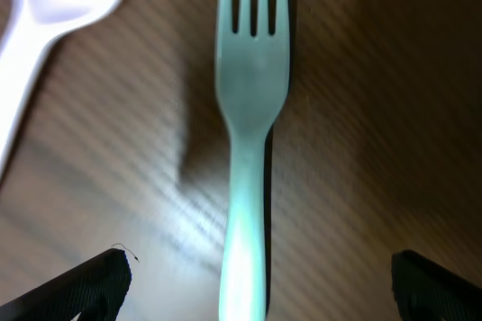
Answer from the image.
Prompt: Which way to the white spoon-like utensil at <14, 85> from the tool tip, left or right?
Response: left

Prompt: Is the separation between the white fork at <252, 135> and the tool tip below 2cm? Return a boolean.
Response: false

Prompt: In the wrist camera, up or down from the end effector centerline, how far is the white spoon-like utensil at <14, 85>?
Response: up 5.0cm

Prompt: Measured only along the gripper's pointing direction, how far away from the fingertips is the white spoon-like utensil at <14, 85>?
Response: 4.1cm

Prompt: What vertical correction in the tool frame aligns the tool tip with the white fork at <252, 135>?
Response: up 3.4cm

